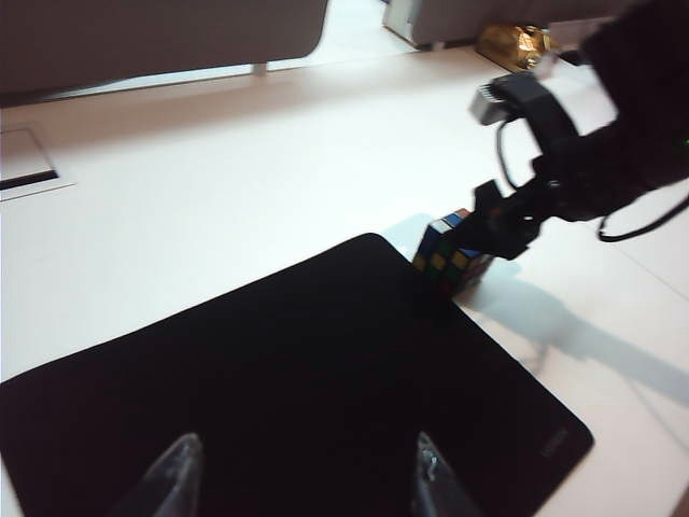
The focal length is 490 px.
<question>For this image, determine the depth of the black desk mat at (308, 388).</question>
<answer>15.0 inches</answer>
